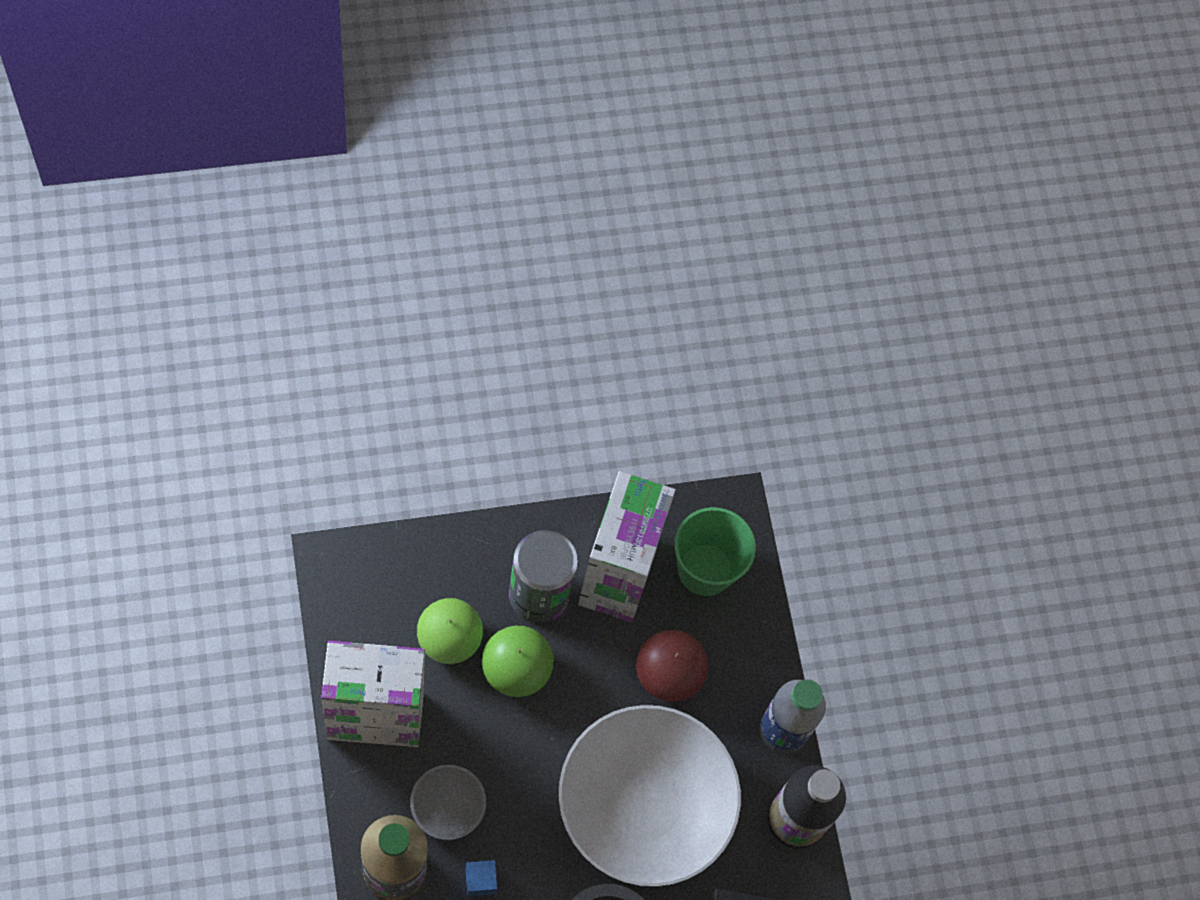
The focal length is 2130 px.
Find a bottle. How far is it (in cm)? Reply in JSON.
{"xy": [793, 715], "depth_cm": 217.3}
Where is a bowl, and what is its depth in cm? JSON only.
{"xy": [448, 802], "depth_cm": 222.4}
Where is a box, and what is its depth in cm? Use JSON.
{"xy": [373, 693], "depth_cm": 209.4}
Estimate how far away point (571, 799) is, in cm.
221.4
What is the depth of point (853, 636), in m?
3.090
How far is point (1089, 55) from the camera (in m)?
3.496
